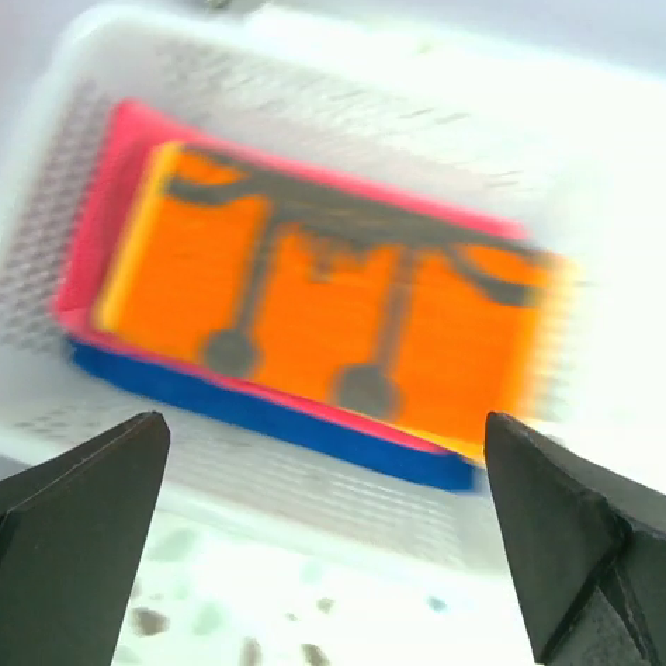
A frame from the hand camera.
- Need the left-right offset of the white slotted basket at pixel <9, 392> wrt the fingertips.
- 19.6 centimeters to the left
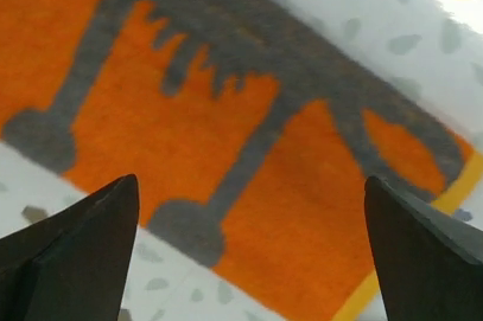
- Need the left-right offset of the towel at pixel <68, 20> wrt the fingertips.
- 8.0 centimeters to the left
